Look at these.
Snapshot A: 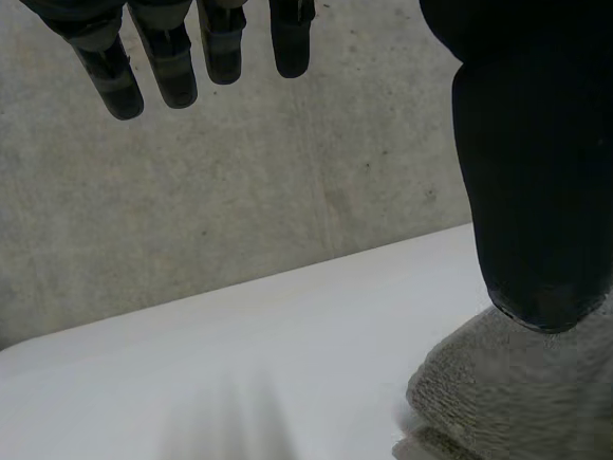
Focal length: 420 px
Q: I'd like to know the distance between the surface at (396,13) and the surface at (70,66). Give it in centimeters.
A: ~53.9 centimeters
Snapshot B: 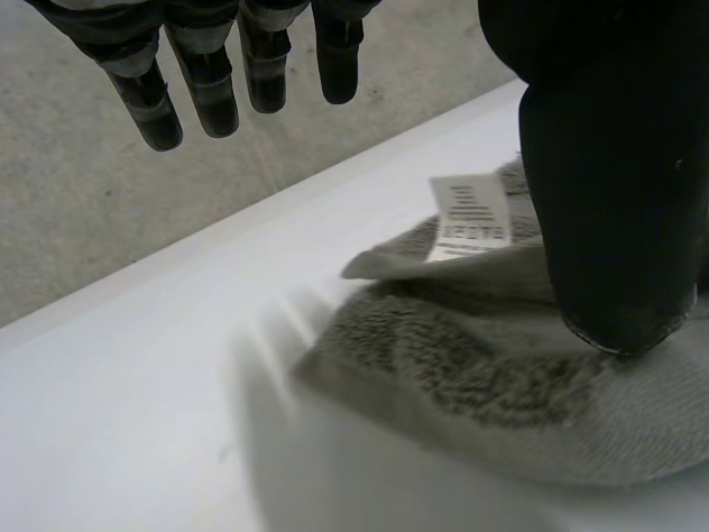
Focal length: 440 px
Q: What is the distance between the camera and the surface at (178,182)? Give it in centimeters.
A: Close to 60.6 centimeters.
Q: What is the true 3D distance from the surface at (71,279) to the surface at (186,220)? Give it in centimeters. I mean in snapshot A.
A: It comes to 20.5 centimeters.
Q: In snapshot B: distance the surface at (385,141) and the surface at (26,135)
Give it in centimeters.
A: I'd say 47.9 centimeters.
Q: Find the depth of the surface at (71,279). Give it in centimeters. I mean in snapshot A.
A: About 66.3 centimeters from the camera.
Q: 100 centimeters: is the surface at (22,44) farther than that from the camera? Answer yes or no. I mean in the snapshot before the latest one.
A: no
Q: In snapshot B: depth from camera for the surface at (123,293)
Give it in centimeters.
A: Roughly 58.8 centimeters.
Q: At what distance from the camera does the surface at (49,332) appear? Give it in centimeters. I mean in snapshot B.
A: Maybe 54.0 centimeters.
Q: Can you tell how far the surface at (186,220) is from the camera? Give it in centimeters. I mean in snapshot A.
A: About 69.1 centimeters.
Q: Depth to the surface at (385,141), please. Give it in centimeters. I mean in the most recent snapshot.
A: 69.9 centimeters.
